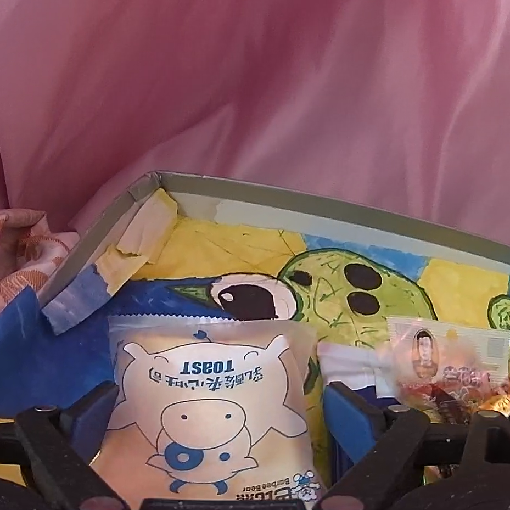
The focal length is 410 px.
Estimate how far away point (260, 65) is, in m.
0.308
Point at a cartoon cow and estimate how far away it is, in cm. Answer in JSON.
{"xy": [204, 440], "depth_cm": 11.9}
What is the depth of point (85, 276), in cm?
21.5
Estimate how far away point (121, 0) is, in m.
0.197
